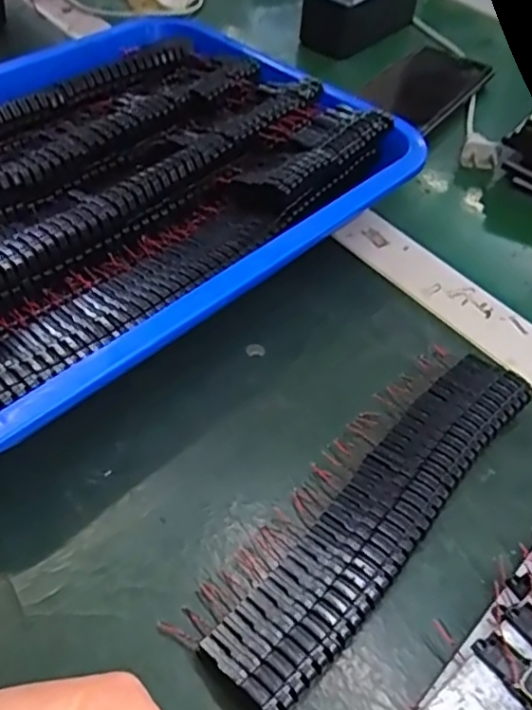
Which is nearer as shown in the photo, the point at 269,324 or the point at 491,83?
the point at 269,324

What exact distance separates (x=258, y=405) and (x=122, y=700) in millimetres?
171

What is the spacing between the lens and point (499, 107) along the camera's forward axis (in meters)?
0.57

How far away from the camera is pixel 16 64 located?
452 mm

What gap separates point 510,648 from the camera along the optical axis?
0.24 meters

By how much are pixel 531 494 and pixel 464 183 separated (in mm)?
279

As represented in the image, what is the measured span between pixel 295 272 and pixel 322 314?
0.126 ft

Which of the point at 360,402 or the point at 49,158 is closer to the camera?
the point at 360,402

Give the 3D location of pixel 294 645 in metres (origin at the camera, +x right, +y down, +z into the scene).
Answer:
(0.010, 0.105, 0.235)

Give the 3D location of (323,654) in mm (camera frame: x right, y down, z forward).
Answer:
(21, 108, 234)

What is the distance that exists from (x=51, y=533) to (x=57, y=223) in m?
0.15

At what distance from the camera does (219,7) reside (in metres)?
0.73

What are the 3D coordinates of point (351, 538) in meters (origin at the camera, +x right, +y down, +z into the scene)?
(0.035, 0.075, 0.267)

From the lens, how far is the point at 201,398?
1.063 ft

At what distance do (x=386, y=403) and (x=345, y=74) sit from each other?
1.288ft

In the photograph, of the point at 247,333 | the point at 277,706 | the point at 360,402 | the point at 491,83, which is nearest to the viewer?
the point at 277,706

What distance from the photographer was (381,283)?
0.40 meters

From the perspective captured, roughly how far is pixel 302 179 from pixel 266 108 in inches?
3.21

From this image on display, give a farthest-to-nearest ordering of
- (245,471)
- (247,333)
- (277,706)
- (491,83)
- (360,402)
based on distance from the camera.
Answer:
1. (491,83)
2. (247,333)
3. (360,402)
4. (245,471)
5. (277,706)

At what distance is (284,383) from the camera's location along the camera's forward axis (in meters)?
0.34

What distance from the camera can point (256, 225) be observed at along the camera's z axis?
365mm

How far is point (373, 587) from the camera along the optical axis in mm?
253
